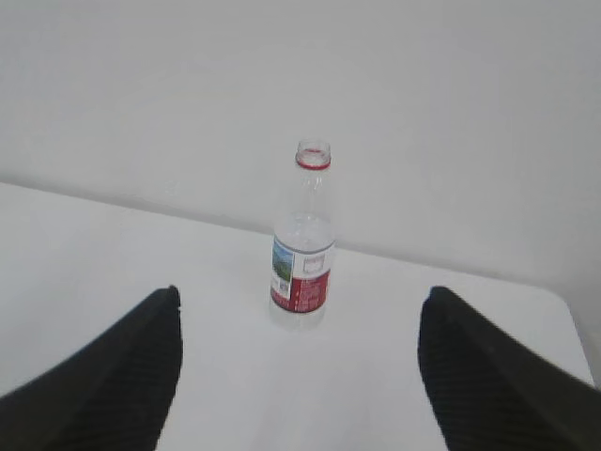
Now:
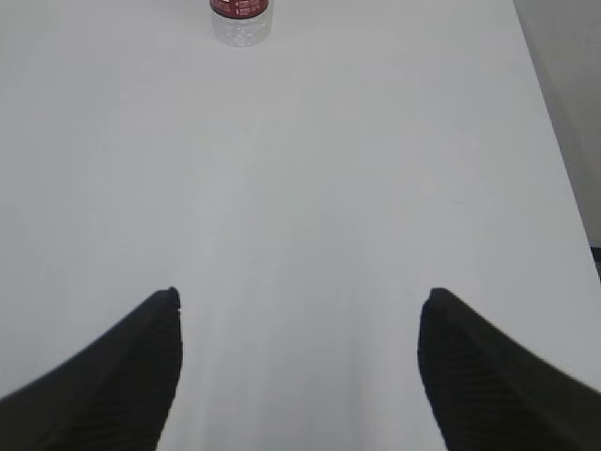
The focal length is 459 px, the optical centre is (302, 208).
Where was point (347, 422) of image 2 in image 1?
out of view
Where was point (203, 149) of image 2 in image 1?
out of view
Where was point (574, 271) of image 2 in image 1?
out of view
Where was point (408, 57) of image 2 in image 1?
hidden
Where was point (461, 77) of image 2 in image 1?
hidden
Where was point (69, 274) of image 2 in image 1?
out of view
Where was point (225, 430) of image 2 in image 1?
out of view
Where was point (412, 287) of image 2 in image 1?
out of view
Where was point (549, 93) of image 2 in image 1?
out of view
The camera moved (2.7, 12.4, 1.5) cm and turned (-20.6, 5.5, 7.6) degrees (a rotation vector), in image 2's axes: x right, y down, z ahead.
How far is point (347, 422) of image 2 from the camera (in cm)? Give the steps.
Match in image 1: out of view, so can't triangulate
Depth ≈ 29.1 cm
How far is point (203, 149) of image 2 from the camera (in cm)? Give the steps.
Match in image 1: out of view, so can't triangulate
Depth ≈ 41.3 cm
